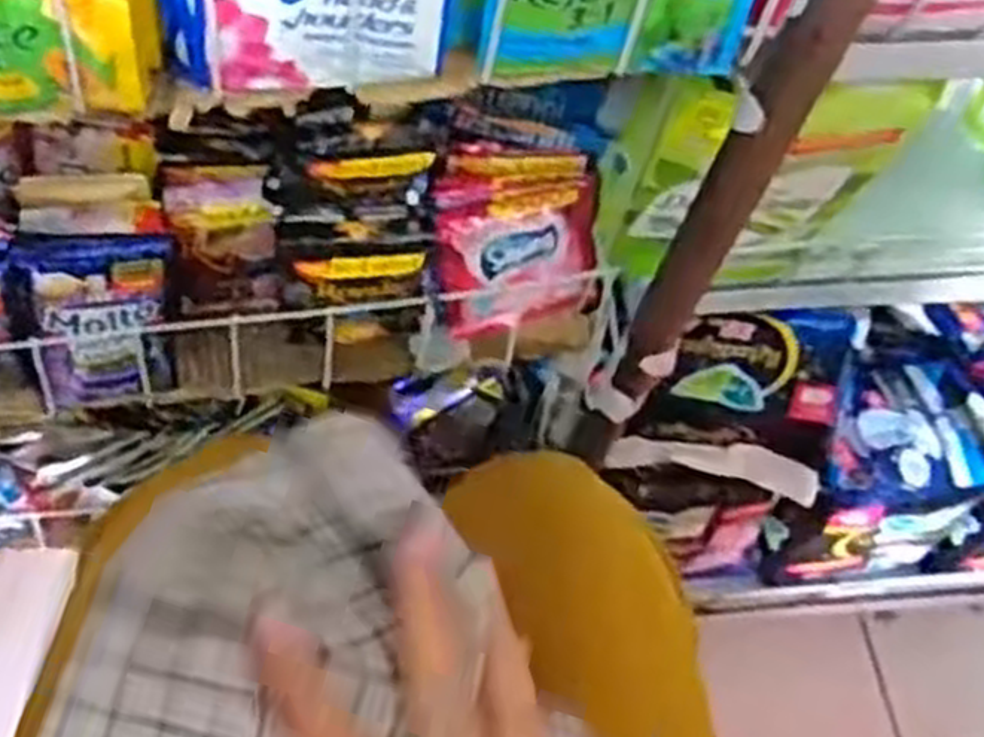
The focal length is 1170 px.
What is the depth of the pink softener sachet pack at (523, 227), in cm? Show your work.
Endpoints: (494, 139), (494, 337)
Physical span: about 11.1 cm
Span in the image = 337 - 139 = 198 px
Distance from the camera = focal length * physical span / span in the image = 1170 * 11.1 / 198 = 65.6 cm
